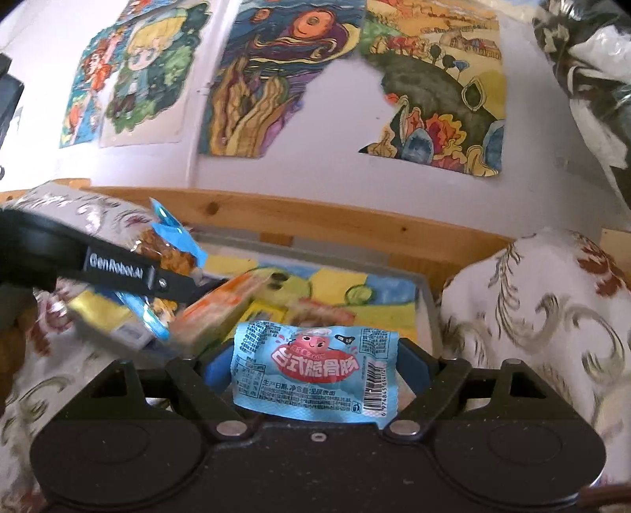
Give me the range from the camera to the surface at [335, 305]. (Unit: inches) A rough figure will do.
13 inches
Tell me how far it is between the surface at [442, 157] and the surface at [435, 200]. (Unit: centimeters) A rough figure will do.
7 centimeters
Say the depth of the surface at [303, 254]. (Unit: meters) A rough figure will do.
0.40 meters
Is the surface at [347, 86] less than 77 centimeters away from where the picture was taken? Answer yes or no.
yes
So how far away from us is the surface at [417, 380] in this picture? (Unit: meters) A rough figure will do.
0.11 meters
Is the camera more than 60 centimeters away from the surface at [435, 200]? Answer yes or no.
no
